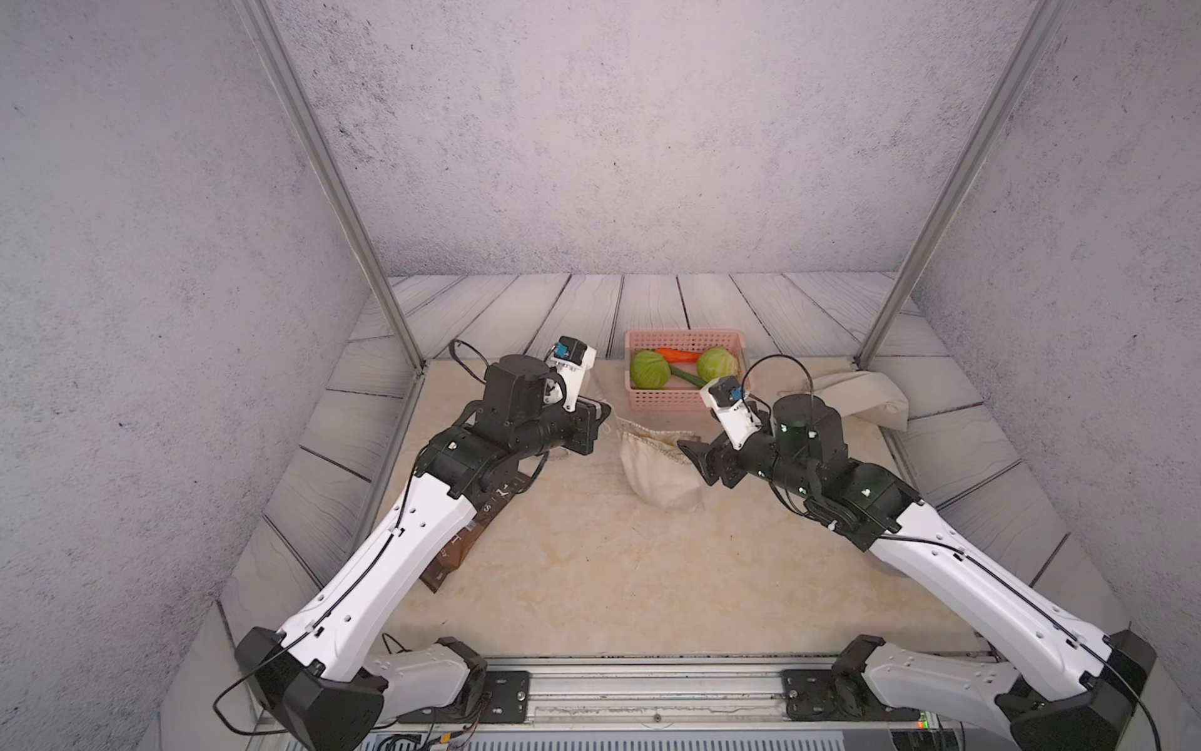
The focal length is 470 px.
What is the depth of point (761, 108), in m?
0.83
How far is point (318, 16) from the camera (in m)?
0.73
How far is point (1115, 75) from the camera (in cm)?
63.7
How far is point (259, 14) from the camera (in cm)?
70.6
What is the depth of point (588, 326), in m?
1.19
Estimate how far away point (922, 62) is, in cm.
77.9
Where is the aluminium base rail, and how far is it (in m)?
(578, 694), 0.758 m
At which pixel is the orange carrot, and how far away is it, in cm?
(672, 355), 122.0 cm
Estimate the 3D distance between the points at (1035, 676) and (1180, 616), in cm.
35.6
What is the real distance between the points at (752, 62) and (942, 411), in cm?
76.9
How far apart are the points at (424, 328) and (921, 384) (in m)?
1.19
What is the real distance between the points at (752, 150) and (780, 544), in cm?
74.8
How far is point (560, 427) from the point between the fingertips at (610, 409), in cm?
12.6
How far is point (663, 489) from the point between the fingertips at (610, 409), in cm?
20.8
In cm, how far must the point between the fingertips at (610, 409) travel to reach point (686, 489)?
22.6
